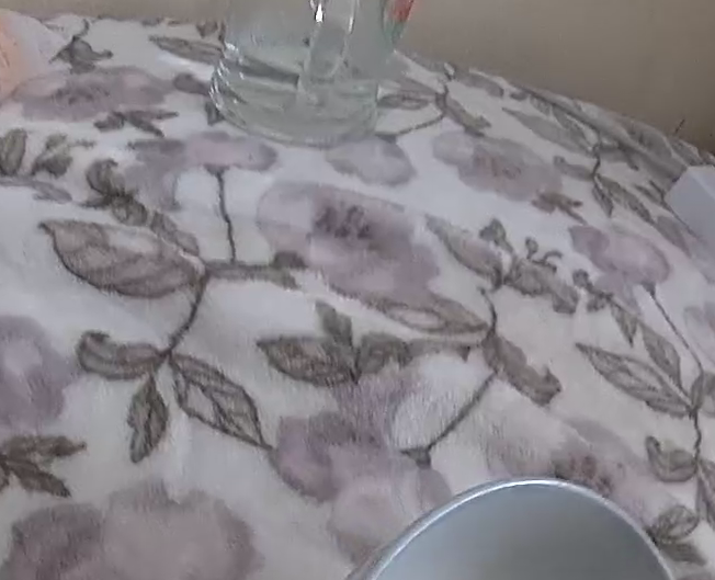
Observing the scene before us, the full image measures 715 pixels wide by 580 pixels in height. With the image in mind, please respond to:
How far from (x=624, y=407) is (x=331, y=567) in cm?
14.3

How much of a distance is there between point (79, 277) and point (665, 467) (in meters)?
0.228

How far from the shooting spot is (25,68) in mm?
295

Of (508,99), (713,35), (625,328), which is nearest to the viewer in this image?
(625,328)

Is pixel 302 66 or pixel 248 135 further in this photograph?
pixel 248 135

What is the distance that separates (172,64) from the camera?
0.344 m

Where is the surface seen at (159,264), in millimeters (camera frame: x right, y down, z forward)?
(-69, -11, 233)

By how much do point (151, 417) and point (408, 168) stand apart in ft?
0.603

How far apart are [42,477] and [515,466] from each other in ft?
0.487

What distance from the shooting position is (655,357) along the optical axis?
28.0 centimetres

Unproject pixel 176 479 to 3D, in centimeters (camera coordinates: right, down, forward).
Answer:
(-5.2, 5.3, 18.0)

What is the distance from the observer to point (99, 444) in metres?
0.181

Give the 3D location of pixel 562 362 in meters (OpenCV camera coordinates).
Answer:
(0.081, 0.026, 0.259)

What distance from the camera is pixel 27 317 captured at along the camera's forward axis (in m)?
0.205

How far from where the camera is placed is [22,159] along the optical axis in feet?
0.836

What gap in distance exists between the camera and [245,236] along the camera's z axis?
0.839 feet

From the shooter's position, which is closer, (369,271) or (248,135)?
(369,271)

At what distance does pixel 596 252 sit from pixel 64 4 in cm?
36.0

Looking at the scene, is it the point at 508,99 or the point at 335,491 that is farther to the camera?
the point at 508,99

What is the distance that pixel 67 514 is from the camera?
164 mm

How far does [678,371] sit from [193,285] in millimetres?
210

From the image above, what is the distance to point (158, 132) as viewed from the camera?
295mm

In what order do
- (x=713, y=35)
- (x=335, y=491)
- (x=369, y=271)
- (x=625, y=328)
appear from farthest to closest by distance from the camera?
(x=713, y=35)
(x=625, y=328)
(x=369, y=271)
(x=335, y=491)
